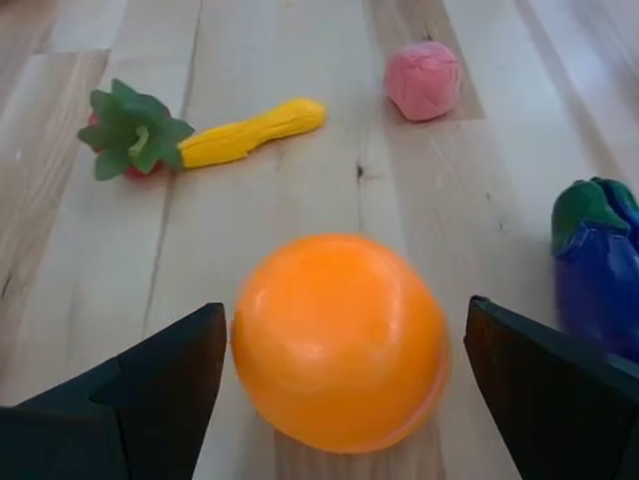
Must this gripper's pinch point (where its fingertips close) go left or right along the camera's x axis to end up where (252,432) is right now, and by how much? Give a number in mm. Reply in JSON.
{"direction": "left", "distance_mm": 25}

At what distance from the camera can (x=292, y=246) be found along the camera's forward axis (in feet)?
0.344

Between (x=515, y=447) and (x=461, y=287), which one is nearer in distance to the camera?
(x=515, y=447)

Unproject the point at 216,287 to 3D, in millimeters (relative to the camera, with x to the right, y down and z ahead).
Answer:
(-36, 16, 147)

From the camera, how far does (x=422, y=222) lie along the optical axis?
0.159 m

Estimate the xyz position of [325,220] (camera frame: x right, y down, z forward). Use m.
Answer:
(0.002, -0.007, 0.160)

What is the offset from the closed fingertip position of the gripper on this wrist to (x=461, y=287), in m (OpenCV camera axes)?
(0.041, -0.005, 0.035)

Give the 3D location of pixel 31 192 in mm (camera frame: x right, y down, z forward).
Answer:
(-119, -20, 173)

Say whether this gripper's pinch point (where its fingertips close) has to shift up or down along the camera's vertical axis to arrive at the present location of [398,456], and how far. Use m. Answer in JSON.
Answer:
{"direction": "down", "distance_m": 0.039}

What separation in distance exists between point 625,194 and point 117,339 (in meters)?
0.162

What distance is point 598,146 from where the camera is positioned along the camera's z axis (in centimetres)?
17.6

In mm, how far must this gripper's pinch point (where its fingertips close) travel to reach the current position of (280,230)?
58

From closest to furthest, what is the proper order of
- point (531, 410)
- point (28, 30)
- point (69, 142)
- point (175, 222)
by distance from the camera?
point (531, 410) → point (175, 222) → point (69, 142) → point (28, 30)

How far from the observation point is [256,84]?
0.204 meters

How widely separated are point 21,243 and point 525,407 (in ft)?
0.570

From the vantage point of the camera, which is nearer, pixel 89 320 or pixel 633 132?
pixel 89 320

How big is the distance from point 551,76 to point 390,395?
177mm

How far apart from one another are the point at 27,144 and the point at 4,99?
0.039m

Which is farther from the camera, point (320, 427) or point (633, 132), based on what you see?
point (633, 132)

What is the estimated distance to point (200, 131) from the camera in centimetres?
18.8

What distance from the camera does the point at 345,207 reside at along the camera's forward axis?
0.537ft

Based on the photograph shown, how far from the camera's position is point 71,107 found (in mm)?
201

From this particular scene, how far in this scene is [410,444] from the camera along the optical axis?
0.391ft

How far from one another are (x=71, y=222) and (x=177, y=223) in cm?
4.3

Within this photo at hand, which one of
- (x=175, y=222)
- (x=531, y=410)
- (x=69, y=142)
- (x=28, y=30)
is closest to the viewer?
(x=531, y=410)

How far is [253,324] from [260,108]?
0.127m

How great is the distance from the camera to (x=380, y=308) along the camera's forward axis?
0.093 m
